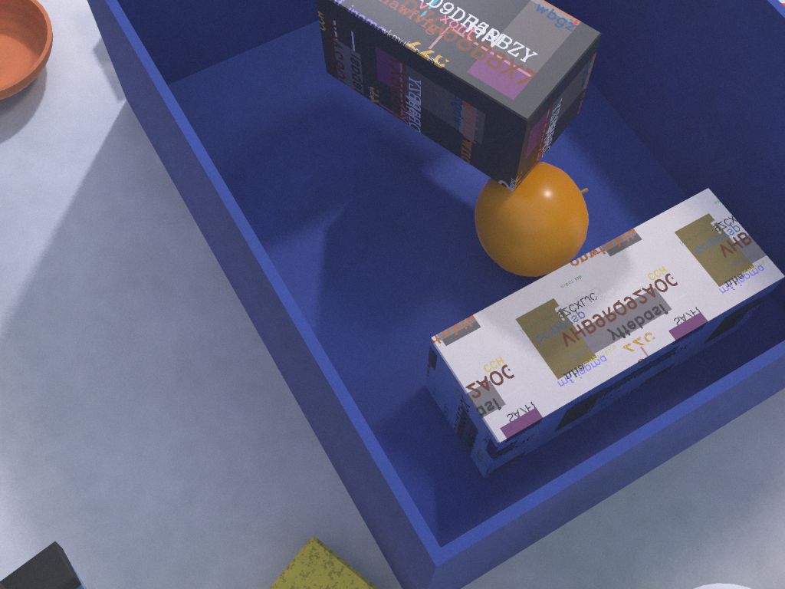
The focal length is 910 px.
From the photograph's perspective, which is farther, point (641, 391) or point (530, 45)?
point (641, 391)

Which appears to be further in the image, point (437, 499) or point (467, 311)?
point (467, 311)

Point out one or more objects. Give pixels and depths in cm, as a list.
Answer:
- box (466, 72): 47.4 cm

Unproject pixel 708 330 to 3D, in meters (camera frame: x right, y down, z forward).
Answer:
(0.180, 0.020, 0.515)

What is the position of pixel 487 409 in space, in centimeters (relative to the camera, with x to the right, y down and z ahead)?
(4.9, 6.0, 46.9)

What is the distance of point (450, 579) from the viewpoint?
0.42 m

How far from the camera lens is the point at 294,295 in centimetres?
57.4

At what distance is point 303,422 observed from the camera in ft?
1.77

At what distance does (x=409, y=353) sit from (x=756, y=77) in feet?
0.83

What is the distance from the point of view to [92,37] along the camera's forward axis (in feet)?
2.18

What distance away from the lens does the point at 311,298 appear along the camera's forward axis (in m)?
0.57

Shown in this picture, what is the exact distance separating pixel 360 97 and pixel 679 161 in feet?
0.73

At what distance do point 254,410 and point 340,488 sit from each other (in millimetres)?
71

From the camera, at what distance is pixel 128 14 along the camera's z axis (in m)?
0.57

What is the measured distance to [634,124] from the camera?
2.058 feet

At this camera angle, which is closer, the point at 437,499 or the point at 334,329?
the point at 437,499

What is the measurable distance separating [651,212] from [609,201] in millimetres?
29

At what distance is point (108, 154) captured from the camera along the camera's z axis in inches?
24.42
